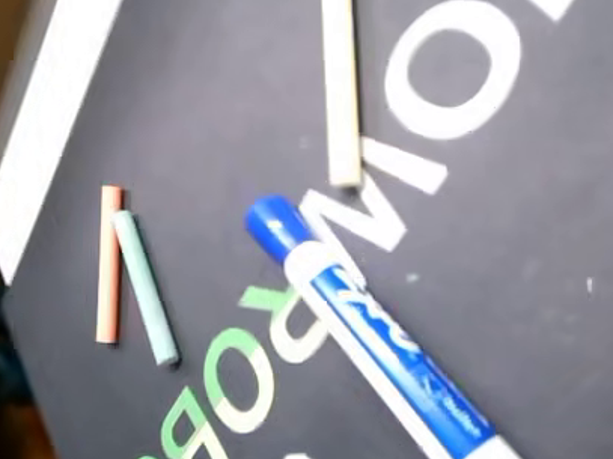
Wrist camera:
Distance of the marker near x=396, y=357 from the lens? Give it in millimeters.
around 149 mm
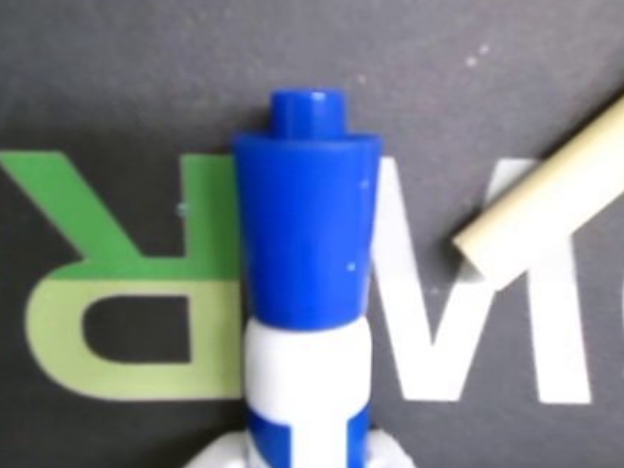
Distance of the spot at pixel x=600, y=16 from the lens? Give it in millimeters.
around 65 mm
